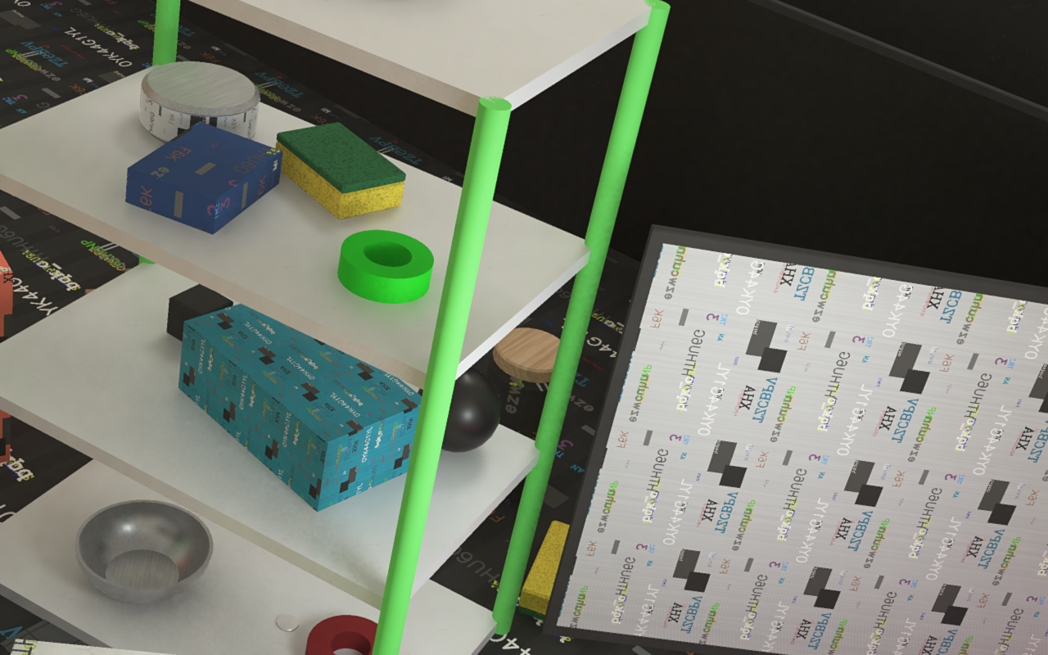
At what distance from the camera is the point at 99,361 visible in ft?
3.861

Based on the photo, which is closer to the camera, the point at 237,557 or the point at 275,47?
the point at 237,557

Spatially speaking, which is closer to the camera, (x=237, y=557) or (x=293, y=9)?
(x=293, y=9)

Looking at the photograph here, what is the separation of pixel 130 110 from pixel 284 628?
42.7cm

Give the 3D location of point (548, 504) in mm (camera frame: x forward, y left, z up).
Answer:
(1452, -23, -168)

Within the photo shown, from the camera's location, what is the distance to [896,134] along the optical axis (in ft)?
4.667

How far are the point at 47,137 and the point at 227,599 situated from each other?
40.7cm

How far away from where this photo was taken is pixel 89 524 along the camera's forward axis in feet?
4.078

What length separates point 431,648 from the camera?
124.7 cm

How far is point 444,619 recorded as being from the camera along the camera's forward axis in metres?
1.278

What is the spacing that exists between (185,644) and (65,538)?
0.511 ft

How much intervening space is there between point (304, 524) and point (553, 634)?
24.2cm

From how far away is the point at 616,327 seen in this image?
68.73 inches

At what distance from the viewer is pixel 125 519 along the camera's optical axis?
1.272 metres

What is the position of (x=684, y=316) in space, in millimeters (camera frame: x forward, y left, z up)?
(1037, -109, 7)

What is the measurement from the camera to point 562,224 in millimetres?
1914

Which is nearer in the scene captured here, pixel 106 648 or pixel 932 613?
pixel 106 648

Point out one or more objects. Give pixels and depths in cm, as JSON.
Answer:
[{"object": "can", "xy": [197, 100], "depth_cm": 109.1}, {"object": "box", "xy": [299, 404], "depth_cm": 107.6}]
